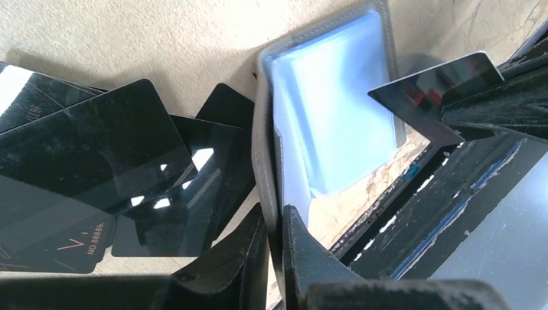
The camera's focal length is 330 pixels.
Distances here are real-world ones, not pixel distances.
> How far are the spot at (267, 185) and the spot at (15, 224) from each other? Reply in plain English.
The distance from the spot at (267, 185) to the spot at (15, 224) is 11 cm.
> For the spot at (205, 213) and the spot at (267, 185), whose distance to the camera is larger? Reply in plain English.
As for the spot at (205, 213) and the spot at (267, 185), the farther away is the spot at (205, 213).
> The spot at (40, 117) — depth? Reply in plain English.
The distance between the lens and the spot at (40, 117) is 13 cm.
> How far are the spot at (205, 213) and the spot at (40, 117) from each other? Reply in plain English.
distance from the spot at (205, 213) to the spot at (40, 117) is roughly 9 cm
> Find the difference in distance from the camera, the spot at (507, 170) versus the spot at (104, 143). Reply in plain English.
The difference in camera distance, the spot at (507, 170) minus the spot at (104, 143), is 15 cm.
> Give me the difference in range between the spot at (438, 226) and the spot at (15, 224), the first being farther. Reply in plain English.
Measured from the camera, the spot at (438, 226) sits behind the spot at (15, 224) by 15 cm.
